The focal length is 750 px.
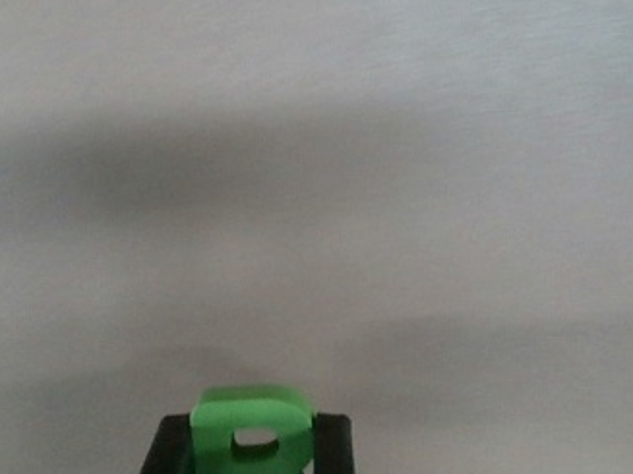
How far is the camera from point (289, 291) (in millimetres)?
202

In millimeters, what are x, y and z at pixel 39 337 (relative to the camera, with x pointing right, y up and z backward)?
(-76, -27, -207)

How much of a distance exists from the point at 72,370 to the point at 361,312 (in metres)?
0.081

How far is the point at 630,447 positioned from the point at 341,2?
0.142m

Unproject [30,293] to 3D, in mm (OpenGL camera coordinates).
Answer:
(-78, -15, -205)

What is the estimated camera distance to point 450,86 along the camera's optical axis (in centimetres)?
19.0

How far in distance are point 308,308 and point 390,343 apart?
0.024 metres

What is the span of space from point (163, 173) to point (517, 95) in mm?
94

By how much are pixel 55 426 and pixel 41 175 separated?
0.233 feet

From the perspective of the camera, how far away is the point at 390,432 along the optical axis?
20.9cm

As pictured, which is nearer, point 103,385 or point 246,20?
point 246,20

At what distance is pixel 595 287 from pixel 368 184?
0.065 meters

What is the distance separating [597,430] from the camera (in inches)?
8.14

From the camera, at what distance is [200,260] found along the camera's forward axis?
20.1cm

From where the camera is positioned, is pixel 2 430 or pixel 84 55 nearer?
pixel 84 55

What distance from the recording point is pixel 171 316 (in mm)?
205

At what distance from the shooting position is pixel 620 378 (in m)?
0.204

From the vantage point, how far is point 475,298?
201 millimetres

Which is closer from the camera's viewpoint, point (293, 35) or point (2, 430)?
point (293, 35)

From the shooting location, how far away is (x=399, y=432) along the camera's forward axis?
0.686ft

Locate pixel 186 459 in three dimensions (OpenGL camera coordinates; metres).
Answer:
(-0.025, -0.042, -0.146)
